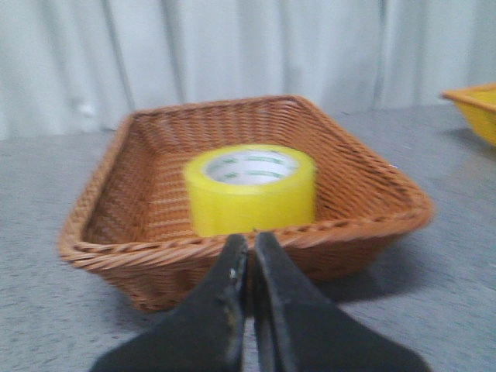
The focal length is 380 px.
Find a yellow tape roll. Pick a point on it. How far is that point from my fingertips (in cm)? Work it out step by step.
Where the fingertips would meet: at (247, 279), depth ~ 11.6 cm
Yellow tape roll: at (250, 190), depth ~ 28.5 cm
Ahead = object depth - fingertip depth = 28.5 - 11.6 = 16.9 cm
Right of the fingertips ~ 0.2 cm
Down from the fingertips ~ -1.8 cm
Straight-line distance = sqrt(ahead**2 + right**2 + down**2) = sqrt(16.9**2 + 0.2**2 + (-1.8)**2) = 17.0 cm
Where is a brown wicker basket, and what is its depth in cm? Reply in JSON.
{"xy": [116, 248], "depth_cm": 22.0}
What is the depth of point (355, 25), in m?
0.614
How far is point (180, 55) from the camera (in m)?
0.625
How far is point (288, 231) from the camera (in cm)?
23.3
